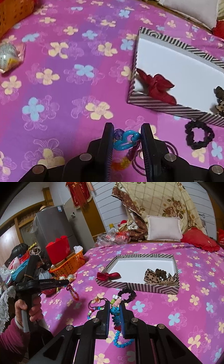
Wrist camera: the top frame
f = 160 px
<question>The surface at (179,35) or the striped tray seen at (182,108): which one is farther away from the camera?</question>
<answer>the surface at (179,35)</answer>
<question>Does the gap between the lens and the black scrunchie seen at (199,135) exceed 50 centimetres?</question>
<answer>no</answer>
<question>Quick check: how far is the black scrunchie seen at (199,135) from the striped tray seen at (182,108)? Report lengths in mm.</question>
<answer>75 millimetres</answer>
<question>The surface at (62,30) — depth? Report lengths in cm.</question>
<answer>37.0 centimetres</answer>
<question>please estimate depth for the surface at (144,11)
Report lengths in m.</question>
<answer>0.562 metres</answer>
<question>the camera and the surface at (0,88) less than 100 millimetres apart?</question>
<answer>no</answer>
